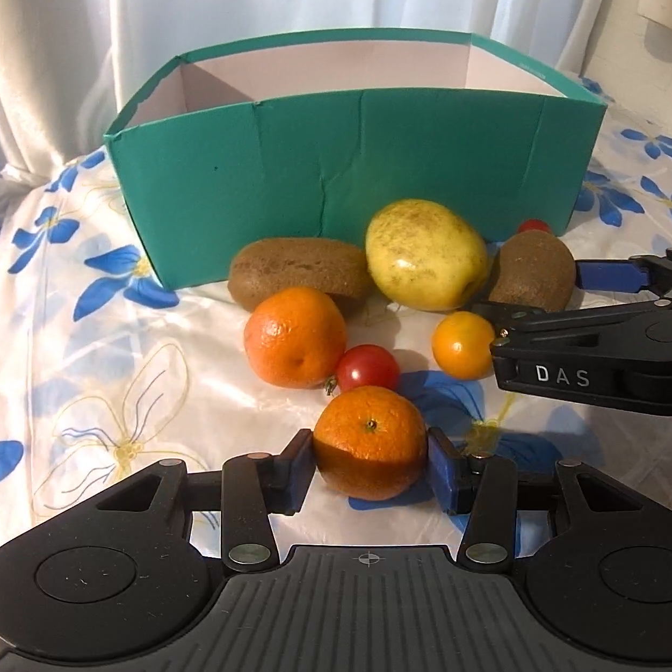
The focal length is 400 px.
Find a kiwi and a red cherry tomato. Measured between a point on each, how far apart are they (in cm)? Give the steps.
Kiwi: at (297, 268), depth ~ 19.3 cm
Red cherry tomato: at (367, 367), depth ~ 17.1 cm
Gap in the image plane ~ 5.8 cm
Depth gap = 19.3 - 17.1 = 2.2 cm
Distance = sqrt(gap in the image plane**2 + depth gap**2) = sqrt(5.8**2 + 2.2**2) = 6.2 cm
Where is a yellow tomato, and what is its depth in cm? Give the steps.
Location: (462, 345)
Opposite edges: (458, 379), (466, 311)
Span in the image = sqrt((466 - 458)**2 + (379 - 311)**2) = 68 px
Real span ~ 3.2 cm
Depth = focal length * real span / span in the image = 400 * 3.2 / 68 = 18.8 cm
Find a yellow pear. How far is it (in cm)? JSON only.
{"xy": [426, 254], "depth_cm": 17.9}
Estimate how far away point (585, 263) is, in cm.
21.4
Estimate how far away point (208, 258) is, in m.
0.21
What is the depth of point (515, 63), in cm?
26.2
